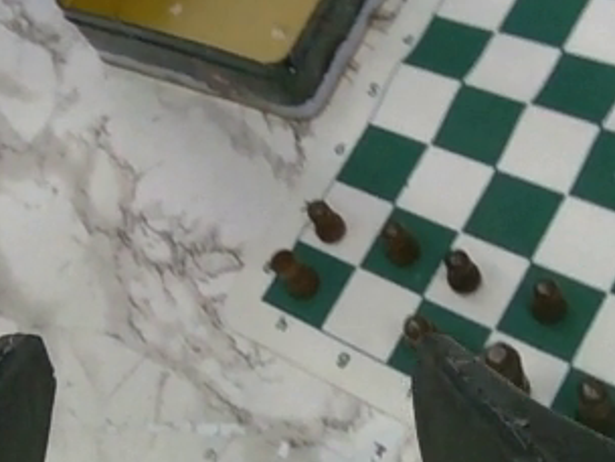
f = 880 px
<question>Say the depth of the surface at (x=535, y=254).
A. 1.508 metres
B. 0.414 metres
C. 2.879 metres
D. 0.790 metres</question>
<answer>B</answer>
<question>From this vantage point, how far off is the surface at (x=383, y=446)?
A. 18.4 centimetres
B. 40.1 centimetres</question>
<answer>B</answer>
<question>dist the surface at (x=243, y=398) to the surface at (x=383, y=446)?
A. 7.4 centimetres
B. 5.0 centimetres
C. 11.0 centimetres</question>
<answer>A</answer>
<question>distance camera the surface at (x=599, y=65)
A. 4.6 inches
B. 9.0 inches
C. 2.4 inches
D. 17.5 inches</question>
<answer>D</answer>
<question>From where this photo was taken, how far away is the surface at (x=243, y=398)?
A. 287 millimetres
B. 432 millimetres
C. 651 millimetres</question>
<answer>B</answer>
